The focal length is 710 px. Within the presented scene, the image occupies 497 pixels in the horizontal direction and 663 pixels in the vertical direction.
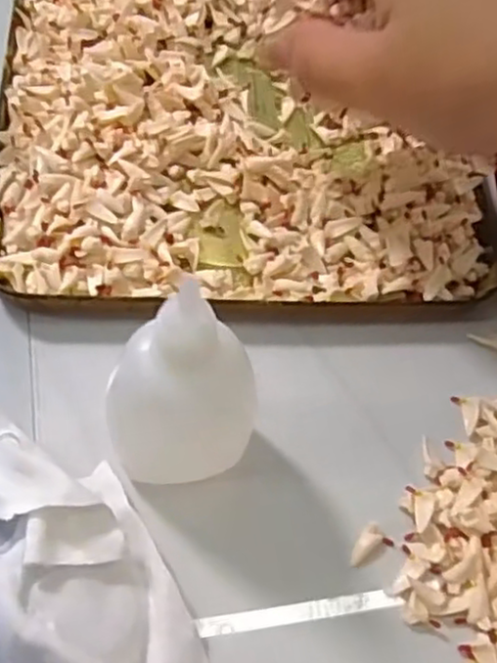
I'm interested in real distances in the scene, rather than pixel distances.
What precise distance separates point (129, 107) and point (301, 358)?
131 millimetres

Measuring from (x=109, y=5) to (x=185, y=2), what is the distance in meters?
0.04

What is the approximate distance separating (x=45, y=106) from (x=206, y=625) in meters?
0.21

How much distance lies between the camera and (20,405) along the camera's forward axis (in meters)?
0.24

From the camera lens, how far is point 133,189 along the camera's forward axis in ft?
0.93

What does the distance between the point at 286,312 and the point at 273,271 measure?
0.72 inches

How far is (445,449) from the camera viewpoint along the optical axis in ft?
0.82

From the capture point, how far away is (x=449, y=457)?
0.25 meters

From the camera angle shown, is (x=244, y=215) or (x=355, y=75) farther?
(x=244, y=215)

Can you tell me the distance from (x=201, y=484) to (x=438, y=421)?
89mm

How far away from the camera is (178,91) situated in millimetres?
320

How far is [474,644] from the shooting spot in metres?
0.22

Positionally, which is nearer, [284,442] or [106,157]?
[284,442]

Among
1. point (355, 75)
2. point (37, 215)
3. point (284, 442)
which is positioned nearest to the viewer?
point (355, 75)

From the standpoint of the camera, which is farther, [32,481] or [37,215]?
[37,215]

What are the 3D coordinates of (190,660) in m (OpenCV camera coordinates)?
(-0.017, 0.098, 0.205)

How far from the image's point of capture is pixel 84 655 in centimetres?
19.0

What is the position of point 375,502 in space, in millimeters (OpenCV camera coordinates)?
(43, 58, 239)

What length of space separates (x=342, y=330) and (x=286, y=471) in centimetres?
6.2

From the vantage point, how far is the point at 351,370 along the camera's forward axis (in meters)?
0.26

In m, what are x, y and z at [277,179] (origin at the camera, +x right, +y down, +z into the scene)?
(0.012, -0.063, 0.299)

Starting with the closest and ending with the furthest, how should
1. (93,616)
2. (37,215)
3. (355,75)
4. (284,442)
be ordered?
(93,616)
(355,75)
(284,442)
(37,215)

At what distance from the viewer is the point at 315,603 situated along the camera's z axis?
8.67 inches
